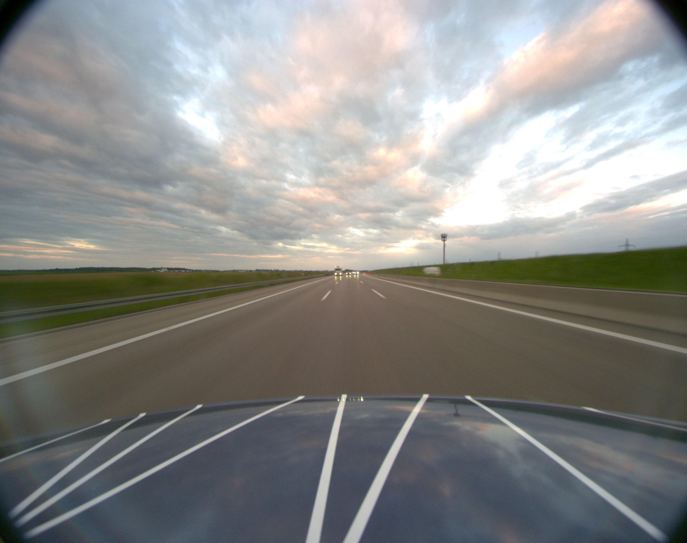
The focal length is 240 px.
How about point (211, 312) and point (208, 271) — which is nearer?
point (211, 312)

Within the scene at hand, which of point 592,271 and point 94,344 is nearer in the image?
point 94,344

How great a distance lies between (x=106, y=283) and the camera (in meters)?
12.3

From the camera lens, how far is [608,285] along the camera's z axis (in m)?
25.5

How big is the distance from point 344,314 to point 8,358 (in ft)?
27.5

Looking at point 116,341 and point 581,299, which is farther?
point 581,299

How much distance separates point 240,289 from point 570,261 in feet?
143

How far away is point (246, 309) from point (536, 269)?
1775 inches

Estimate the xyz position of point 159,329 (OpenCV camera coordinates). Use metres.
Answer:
(-5.91, 1.75, 7.70)

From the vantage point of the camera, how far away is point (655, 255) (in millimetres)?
25707

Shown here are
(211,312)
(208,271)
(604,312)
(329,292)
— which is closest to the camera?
(604,312)

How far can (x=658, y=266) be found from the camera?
945 inches

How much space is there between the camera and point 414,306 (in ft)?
36.6

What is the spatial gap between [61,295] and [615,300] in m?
19.3

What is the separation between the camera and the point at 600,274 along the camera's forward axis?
1104 inches

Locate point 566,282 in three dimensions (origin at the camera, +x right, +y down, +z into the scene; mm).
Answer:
(28273, 1032, 30720)

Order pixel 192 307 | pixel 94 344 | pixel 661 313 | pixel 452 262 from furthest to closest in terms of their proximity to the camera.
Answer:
1. pixel 452 262
2. pixel 192 307
3. pixel 94 344
4. pixel 661 313

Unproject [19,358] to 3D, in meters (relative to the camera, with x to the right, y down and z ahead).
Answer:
(-7.03, 1.83, 5.22)

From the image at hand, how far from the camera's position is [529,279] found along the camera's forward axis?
3732 centimetres

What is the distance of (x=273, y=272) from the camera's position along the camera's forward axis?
132 ft

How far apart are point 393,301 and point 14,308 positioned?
14695 millimetres

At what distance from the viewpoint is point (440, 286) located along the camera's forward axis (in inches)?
717

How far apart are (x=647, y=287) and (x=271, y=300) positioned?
33706 mm
